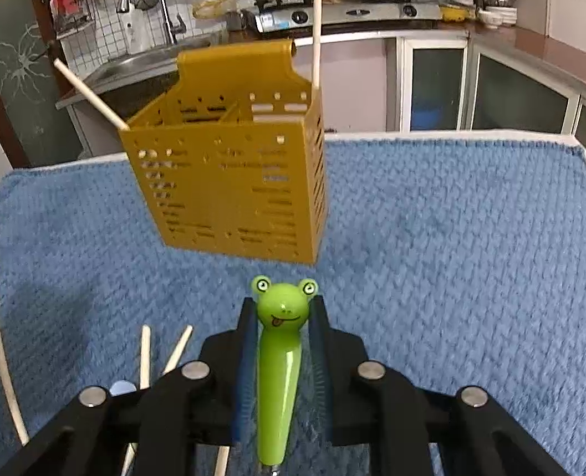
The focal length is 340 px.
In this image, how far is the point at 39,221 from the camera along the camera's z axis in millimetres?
385

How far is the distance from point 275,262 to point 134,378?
154 millimetres

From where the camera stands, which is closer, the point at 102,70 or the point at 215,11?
the point at 102,70

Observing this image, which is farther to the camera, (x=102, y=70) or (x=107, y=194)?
(x=102, y=70)

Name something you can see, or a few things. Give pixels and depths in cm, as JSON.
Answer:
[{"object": "frog fork", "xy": [277, 368], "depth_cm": 11.9}, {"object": "bin", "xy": [224, 185], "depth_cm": 25.5}]

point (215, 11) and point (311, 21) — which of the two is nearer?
point (311, 21)

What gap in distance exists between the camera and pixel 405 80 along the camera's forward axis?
1.118 meters

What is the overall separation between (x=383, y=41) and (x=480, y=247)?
3.496 feet

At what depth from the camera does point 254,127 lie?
0.213 metres

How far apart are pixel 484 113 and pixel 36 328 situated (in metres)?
1.456

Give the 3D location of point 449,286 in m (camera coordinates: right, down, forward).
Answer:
(0.129, 0.041, 0.258)

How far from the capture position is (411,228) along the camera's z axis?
310 millimetres

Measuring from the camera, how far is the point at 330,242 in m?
0.309

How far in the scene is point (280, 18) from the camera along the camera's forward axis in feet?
3.127

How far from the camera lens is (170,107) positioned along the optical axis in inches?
11.49

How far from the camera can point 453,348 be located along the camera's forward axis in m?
0.219

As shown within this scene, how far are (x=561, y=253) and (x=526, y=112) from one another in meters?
0.941

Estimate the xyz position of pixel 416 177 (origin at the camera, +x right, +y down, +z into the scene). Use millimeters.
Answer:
(141, -68, 367)
